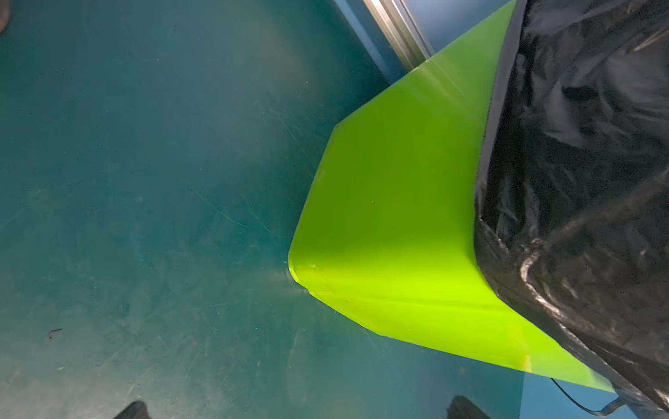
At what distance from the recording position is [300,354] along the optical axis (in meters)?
0.32

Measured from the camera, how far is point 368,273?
9.64 inches

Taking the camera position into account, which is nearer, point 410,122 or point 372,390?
point 410,122

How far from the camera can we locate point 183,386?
23.4 centimetres

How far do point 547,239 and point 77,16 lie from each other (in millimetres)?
355

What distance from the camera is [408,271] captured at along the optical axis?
216mm

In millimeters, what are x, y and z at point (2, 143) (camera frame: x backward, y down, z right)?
(-184, -44, -233)

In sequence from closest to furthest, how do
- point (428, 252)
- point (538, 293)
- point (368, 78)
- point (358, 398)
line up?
point (538, 293) < point (428, 252) < point (358, 398) < point (368, 78)

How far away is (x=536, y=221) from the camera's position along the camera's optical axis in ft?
0.51

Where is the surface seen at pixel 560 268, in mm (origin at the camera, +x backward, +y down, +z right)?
(-148, 26, 102)

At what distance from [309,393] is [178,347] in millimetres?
163

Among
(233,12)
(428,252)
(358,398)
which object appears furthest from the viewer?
(358,398)

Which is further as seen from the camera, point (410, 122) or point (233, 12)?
point (233, 12)

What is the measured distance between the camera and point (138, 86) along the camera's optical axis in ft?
0.83

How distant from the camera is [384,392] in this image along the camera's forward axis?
0.41 metres

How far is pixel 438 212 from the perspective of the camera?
0.675 ft

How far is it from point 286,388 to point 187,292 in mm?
149

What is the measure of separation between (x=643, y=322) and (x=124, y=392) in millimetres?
317

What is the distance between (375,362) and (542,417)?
1.877 feet

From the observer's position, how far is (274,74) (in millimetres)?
361

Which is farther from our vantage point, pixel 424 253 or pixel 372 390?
pixel 372 390

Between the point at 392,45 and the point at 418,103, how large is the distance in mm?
169

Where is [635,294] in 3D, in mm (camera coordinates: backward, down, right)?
(-133, 33, 120)
